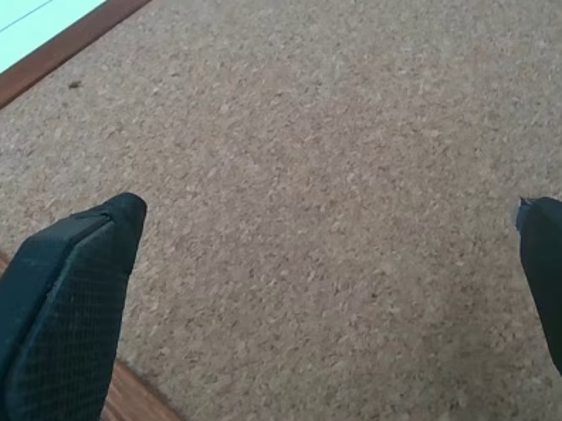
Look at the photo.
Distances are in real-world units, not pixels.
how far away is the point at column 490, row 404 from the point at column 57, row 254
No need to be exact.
roughly 0.11 m
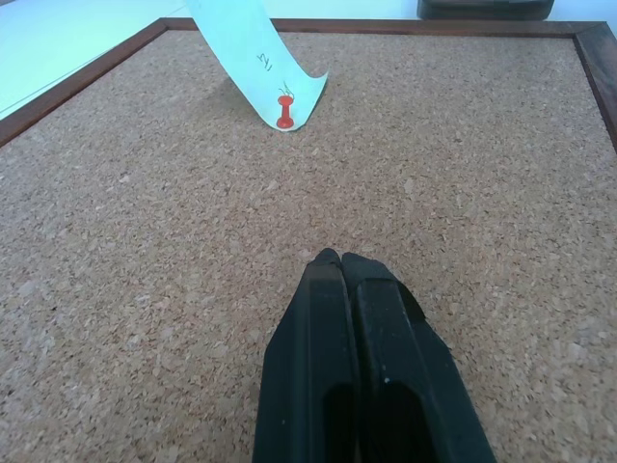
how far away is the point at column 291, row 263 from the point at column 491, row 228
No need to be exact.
roughly 0.06 m
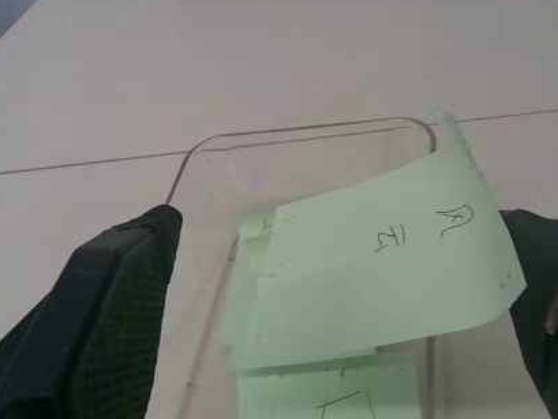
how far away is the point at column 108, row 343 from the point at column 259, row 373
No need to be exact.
roughly 0.12 m
